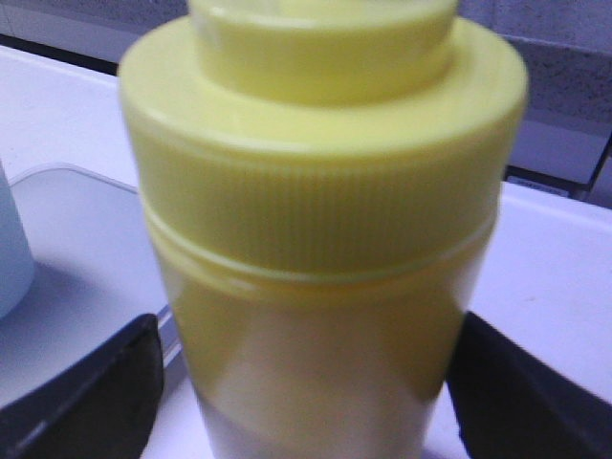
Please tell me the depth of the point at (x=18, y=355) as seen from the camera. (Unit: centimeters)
17.9
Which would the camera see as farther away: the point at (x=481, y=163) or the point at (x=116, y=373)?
point at (x=116, y=373)
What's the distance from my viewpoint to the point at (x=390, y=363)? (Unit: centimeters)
7.9
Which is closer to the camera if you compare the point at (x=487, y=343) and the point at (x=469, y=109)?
point at (x=469, y=109)
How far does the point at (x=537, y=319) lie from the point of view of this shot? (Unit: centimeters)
23.3
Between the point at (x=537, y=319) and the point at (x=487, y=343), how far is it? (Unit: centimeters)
16.1
